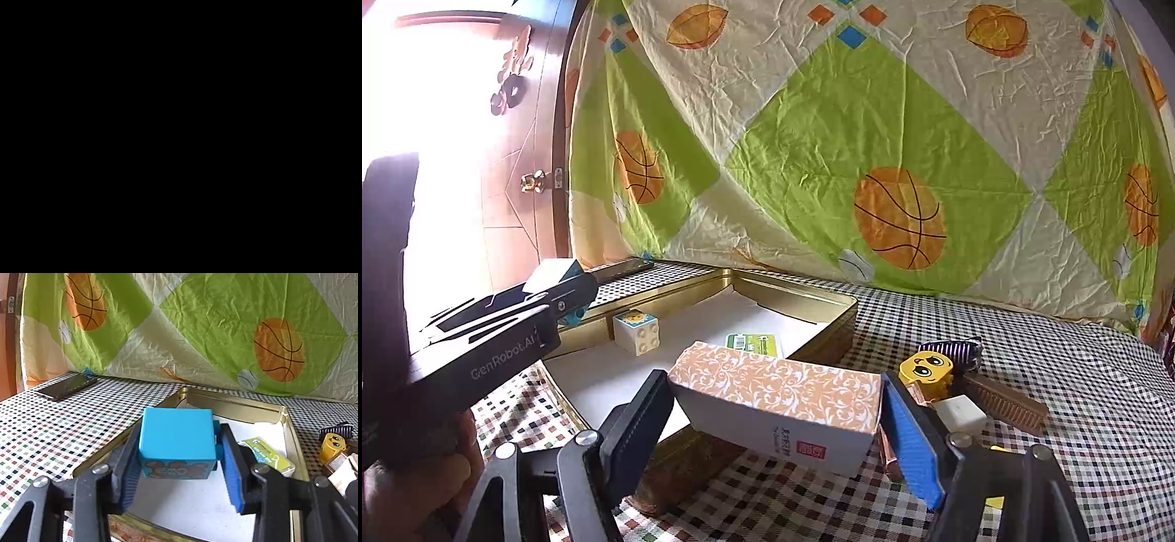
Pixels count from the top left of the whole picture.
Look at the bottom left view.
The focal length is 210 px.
1. What gripper opening do I need for the blue toy cube seen at (177,437)?
about 3.8 cm
2. What is the true 3D distance from the blue toy cube seen at (177,437) to the phone seen at (67,387)?
about 41.7 cm
3. The blue toy cube seen at (177,437) and the gold tin tray seen at (231,405): which is further from the camera?
the gold tin tray
